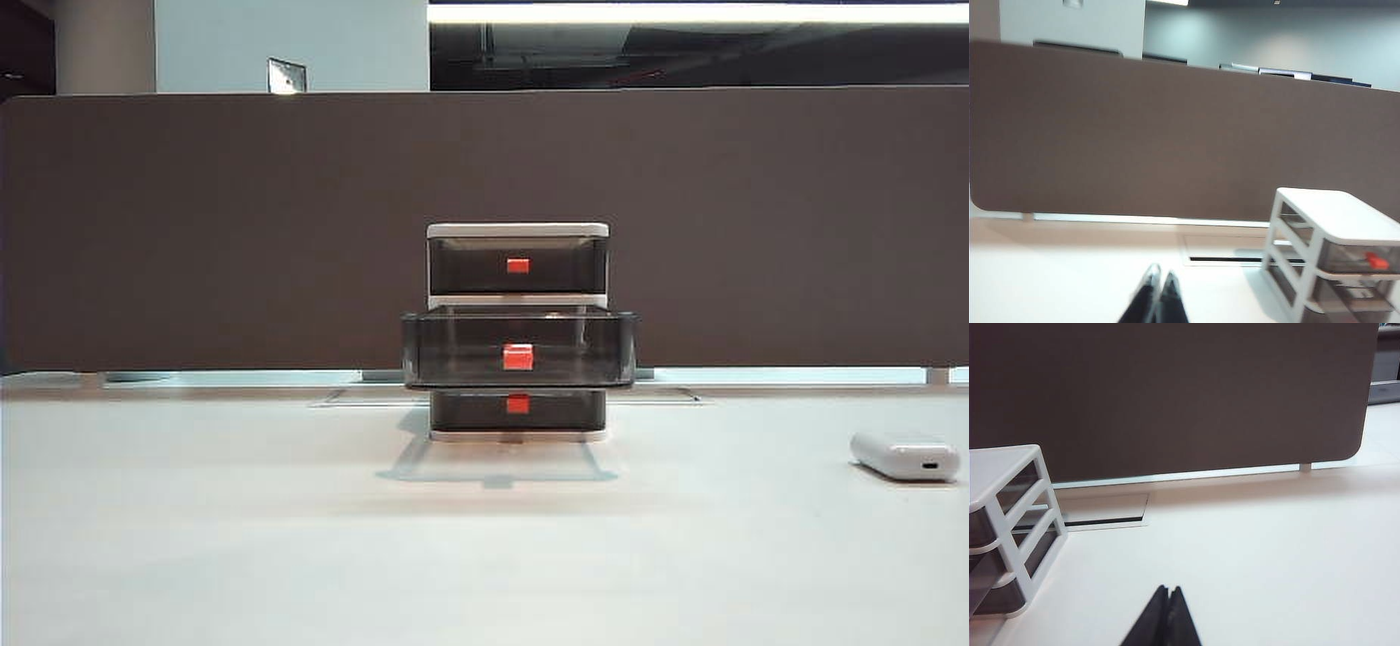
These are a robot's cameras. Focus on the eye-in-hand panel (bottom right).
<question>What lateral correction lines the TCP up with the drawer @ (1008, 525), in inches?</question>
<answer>8.5 inches to the left, more or less.</answer>
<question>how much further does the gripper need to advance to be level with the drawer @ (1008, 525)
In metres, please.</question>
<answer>The drawer @ (1008, 525): 0.221 metres.</answer>
